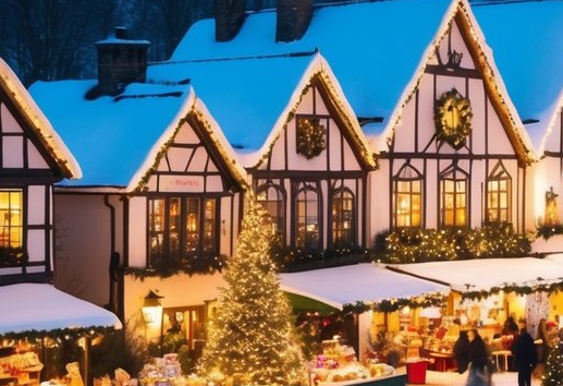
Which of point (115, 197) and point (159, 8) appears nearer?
point (115, 197)

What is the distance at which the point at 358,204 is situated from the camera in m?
31.0

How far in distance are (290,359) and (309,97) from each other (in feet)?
23.4

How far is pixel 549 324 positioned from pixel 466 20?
26.3 feet

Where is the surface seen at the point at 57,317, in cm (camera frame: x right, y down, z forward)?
(-363, 202, 2322)

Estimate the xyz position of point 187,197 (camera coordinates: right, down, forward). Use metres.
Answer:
(-1.83, 0.09, 27.78)

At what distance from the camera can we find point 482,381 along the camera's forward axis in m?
17.8

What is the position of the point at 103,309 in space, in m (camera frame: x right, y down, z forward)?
(-3.18, 2.08, 25.64)

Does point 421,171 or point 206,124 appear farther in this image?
point 421,171

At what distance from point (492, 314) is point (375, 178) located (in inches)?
189

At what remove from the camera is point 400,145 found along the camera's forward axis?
104 ft

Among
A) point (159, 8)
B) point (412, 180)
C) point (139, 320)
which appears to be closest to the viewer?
point (139, 320)

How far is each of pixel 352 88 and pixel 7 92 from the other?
10.2 meters

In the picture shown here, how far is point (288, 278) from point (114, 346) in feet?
13.8

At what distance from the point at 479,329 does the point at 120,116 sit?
10111 millimetres

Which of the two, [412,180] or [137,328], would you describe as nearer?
[137,328]

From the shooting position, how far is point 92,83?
30853 millimetres

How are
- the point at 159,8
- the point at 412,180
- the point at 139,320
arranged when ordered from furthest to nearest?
the point at 159,8, the point at 412,180, the point at 139,320

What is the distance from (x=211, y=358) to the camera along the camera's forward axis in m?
24.2

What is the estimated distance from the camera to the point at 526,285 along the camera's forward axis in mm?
30740

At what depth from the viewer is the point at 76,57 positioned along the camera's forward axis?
53612 millimetres

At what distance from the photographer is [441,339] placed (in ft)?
102

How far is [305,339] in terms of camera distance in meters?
28.7
